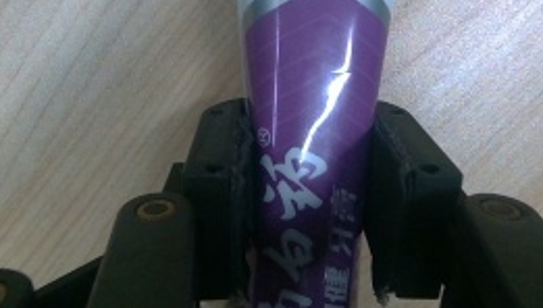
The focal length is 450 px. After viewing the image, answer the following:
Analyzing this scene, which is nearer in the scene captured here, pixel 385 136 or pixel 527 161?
pixel 385 136

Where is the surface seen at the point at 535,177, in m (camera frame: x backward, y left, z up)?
(-0.111, -0.064, -0.006)

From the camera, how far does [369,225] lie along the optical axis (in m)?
0.09

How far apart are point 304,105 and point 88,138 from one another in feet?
0.20

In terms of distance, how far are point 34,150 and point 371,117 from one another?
0.08m

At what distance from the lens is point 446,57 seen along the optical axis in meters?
0.10

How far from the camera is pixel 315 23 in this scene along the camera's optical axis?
2.94 inches

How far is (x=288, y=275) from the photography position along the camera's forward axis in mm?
82

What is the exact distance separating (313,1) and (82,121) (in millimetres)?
66

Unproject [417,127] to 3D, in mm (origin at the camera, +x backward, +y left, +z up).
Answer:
(-83, -26, 5)

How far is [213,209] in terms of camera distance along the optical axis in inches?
2.85

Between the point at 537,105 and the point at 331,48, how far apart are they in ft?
0.20

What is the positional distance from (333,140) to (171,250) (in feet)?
0.11

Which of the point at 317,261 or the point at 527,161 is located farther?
the point at 527,161

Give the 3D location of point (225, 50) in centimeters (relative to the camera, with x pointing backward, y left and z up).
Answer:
(-10.5, 1.1, 2.4)

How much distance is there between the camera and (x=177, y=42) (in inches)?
4.11

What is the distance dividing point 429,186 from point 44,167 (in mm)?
91

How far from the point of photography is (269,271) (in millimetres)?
83

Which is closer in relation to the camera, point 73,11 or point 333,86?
point 333,86

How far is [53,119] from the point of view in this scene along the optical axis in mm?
109

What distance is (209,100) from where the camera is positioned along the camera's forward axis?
10.8 centimetres
